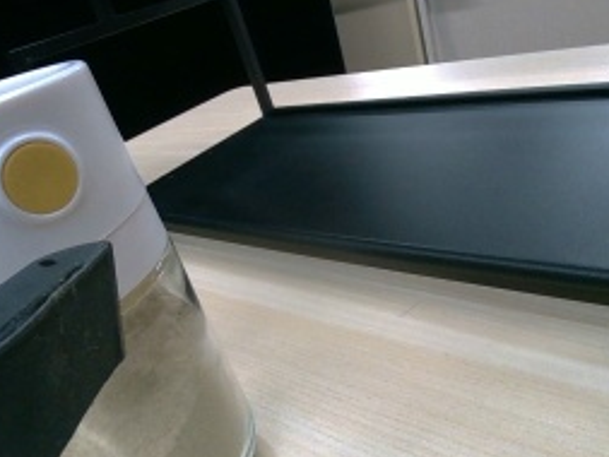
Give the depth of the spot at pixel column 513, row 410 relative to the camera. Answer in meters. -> 0.164 m
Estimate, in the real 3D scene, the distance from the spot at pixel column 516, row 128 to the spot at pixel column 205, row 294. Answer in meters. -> 0.219 m
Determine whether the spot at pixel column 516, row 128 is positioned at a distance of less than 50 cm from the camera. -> yes
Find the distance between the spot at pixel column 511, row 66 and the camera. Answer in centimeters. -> 49.0 cm
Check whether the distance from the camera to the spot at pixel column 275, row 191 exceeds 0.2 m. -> yes
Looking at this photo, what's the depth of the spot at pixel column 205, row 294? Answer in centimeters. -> 28.4 cm
